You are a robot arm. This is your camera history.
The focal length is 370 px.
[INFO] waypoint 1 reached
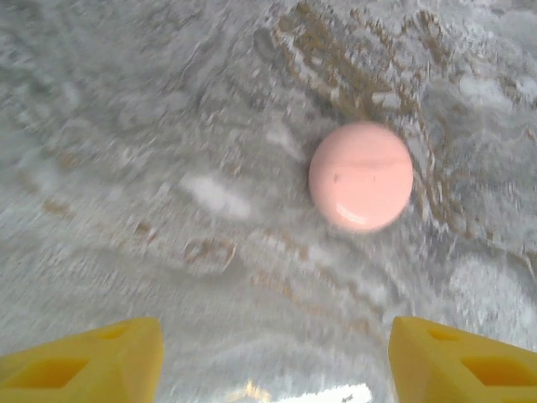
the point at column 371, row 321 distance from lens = 19.1 cm.
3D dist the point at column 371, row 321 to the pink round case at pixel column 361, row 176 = 8.2 cm.
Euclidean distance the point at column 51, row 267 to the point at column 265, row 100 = 11.4 cm.
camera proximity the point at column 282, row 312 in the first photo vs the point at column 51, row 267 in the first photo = The point at column 51, row 267 in the first photo.
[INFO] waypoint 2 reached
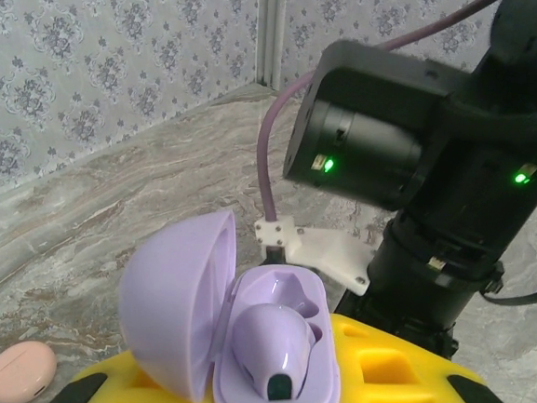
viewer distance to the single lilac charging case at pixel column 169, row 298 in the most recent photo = 5.3 cm.
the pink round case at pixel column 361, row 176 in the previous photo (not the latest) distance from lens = 15.6 cm.
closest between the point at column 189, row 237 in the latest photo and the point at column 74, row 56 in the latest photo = The point at column 189, row 237 in the latest photo.
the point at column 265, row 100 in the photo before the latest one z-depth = 16.6 cm.
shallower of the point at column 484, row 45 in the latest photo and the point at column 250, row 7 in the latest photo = The point at column 484, row 45 in the latest photo.
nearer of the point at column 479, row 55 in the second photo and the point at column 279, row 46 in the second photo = The point at column 479, row 55 in the second photo.
